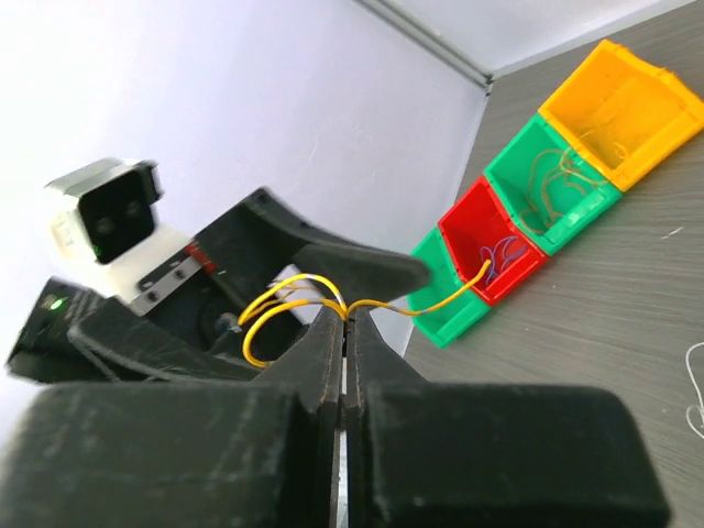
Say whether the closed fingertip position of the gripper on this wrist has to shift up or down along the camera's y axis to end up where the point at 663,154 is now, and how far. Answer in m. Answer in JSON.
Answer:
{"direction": "up", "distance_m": 0.148}

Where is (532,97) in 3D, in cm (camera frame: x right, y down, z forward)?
(32.9, -30.5, 78.4)

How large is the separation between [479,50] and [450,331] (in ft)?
1.927

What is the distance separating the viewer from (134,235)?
0.232 meters

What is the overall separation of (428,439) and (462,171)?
3.085 feet

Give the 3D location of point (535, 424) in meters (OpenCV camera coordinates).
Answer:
(0.014, 0.012, 0.033)

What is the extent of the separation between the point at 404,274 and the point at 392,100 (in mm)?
734

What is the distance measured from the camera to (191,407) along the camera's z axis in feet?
0.110

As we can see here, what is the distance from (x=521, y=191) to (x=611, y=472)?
731 mm

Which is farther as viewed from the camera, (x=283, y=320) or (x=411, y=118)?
(x=411, y=118)

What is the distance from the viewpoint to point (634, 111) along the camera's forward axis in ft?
1.935

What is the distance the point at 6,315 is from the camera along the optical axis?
64.0 centimetres

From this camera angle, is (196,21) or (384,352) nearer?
(384,352)

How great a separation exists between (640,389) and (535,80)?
57.6 cm

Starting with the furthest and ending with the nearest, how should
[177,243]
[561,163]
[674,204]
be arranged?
[561,163] → [674,204] → [177,243]

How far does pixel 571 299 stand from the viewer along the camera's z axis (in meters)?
0.585

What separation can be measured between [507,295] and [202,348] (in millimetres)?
558

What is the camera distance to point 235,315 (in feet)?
0.808

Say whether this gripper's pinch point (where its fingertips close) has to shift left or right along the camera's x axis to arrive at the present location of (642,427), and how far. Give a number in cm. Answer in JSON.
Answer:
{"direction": "right", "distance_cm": 31.7}

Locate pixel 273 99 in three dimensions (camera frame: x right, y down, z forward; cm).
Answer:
(-14.5, -29.7, 77.7)

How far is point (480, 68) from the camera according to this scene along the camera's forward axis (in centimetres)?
93.5

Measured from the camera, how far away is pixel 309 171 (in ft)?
2.692

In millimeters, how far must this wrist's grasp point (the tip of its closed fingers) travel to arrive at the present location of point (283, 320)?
129

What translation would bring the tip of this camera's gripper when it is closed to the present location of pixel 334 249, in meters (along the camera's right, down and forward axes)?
(-0.008, -0.026, 0.093)

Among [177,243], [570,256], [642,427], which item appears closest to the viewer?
[177,243]

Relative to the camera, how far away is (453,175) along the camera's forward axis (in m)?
0.958

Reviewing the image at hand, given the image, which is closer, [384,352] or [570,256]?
[384,352]
